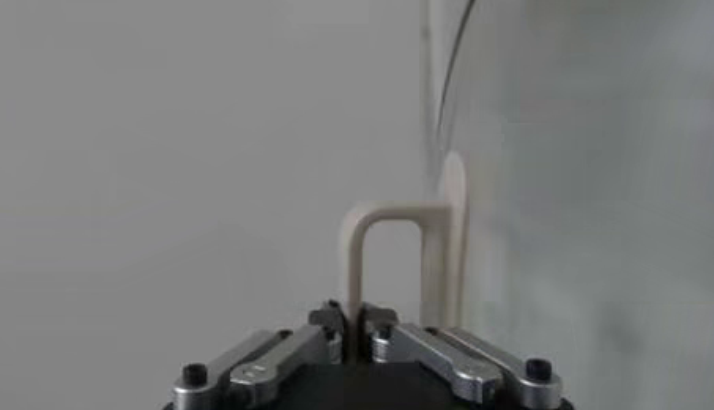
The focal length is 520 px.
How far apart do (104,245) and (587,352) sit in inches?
19.46

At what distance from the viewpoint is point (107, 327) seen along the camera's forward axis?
584 mm

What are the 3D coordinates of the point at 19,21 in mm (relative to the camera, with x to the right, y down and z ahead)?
(-350, -190, 506)

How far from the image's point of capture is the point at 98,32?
0.519m

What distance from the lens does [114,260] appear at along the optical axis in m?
0.570

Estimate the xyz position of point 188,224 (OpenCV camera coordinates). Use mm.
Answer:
(-190, 22, 571)

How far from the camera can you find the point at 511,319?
1.284 feet

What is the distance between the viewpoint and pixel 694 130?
19.4cm

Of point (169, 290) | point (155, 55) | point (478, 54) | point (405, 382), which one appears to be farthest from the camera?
point (169, 290)

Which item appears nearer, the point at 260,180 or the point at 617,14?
the point at 617,14

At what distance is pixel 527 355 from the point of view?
0.366 metres

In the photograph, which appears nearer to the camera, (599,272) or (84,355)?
(599,272)

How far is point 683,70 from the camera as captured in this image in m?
0.196

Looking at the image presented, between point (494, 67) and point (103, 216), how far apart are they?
0.437 metres

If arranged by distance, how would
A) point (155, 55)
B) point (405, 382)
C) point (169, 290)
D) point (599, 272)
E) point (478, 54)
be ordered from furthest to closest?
point (169, 290) > point (155, 55) > point (478, 54) > point (599, 272) > point (405, 382)

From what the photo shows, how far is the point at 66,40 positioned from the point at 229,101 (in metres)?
0.179

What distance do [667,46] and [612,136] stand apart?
5.0cm

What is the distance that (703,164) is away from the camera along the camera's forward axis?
192 mm

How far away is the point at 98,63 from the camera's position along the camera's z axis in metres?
0.525

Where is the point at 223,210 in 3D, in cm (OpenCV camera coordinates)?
(-15.1, 0.6, 57.3)

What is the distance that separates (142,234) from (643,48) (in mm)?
511

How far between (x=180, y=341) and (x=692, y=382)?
1.716ft

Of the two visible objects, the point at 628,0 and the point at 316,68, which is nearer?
the point at 628,0
